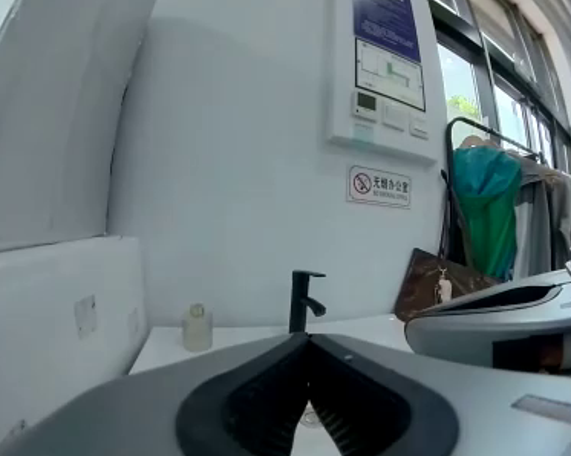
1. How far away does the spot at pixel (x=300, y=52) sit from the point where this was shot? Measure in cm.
60.7 centimeters.
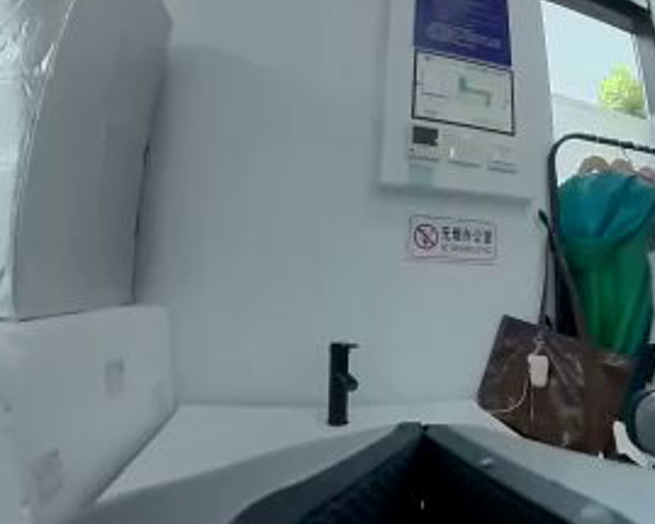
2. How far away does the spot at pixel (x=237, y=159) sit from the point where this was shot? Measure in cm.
86.1 centimeters.
